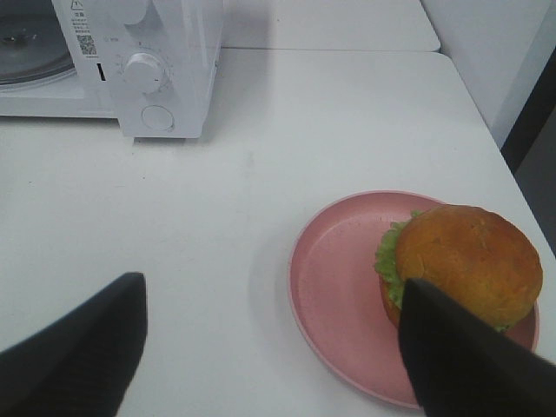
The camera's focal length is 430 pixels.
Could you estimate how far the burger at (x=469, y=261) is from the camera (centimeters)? Roughly 30.4 centimeters from the viewpoint.
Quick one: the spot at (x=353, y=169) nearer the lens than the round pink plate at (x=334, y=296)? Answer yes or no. No.
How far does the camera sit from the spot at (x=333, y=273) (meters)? Around 0.399 meters.
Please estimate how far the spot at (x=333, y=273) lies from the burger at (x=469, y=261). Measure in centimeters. They're about 12.8 centimeters apart.
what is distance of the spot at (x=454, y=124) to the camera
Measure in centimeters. Maybe 55.8 centimeters.
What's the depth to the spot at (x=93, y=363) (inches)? About 3.5 inches.
